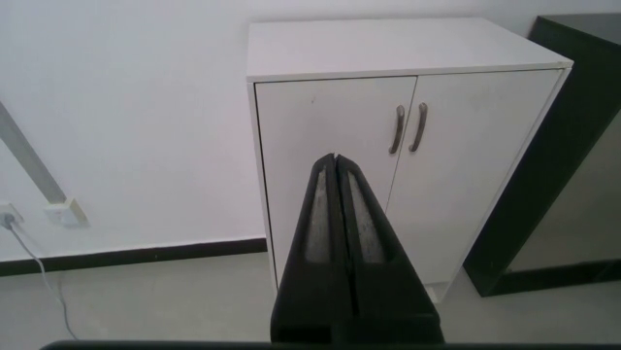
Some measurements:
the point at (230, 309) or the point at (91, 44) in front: the point at (91, 44)
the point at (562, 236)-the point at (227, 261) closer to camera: the point at (562, 236)
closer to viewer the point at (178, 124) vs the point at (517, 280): the point at (178, 124)
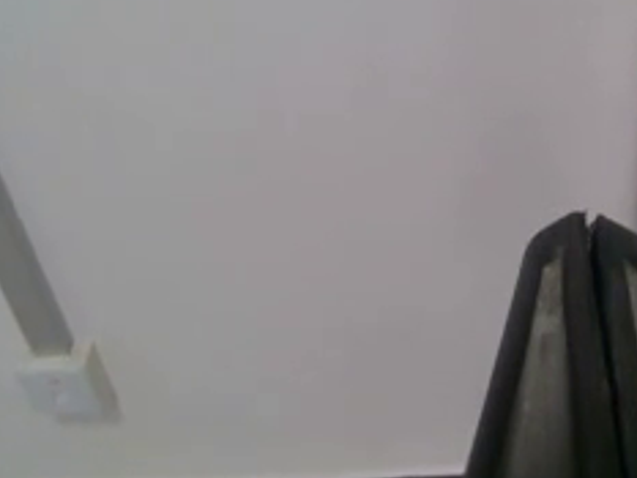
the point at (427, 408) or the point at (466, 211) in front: the point at (466, 211)
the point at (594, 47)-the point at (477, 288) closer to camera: the point at (594, 47)
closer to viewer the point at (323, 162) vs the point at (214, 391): the point at (323, 162)
